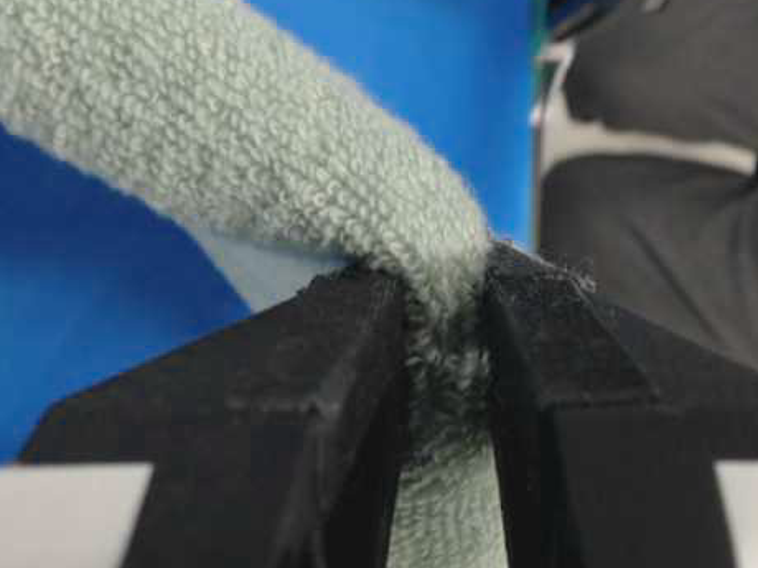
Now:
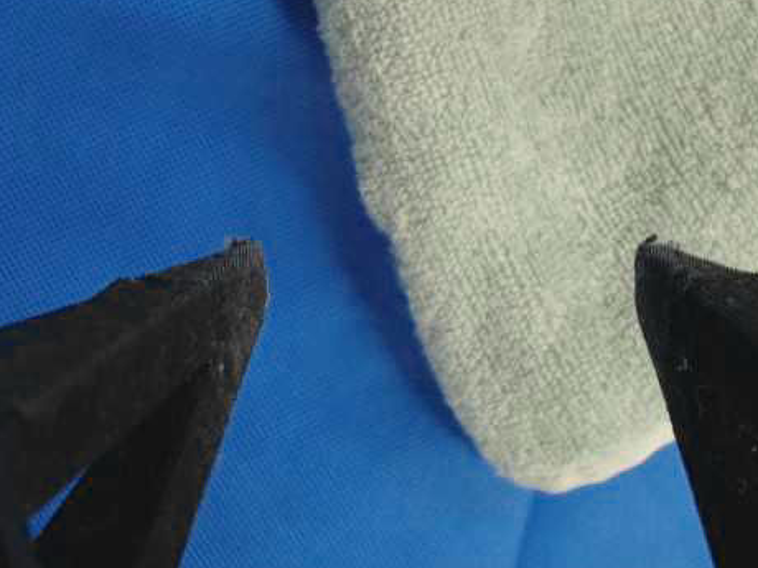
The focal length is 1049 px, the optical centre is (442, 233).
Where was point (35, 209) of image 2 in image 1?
out of view
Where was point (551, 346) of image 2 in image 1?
out of view
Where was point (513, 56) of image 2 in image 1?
out of view
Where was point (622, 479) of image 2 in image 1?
out of view
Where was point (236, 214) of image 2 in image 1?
out of view
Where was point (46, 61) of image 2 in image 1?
out of view
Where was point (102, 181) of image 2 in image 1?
out of view
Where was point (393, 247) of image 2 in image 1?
out of view
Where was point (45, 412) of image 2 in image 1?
on the gripper
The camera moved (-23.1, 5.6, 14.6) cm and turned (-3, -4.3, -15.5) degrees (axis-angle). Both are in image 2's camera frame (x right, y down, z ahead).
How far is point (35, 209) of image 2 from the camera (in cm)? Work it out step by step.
Same point in image 1: out of view, so can't triangulate
Depth by eye: about 24.9 cm
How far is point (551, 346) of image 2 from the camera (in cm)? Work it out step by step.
Same point in image 1: out of view, so can't triangulate
Depth by eye: about 24.4 cm
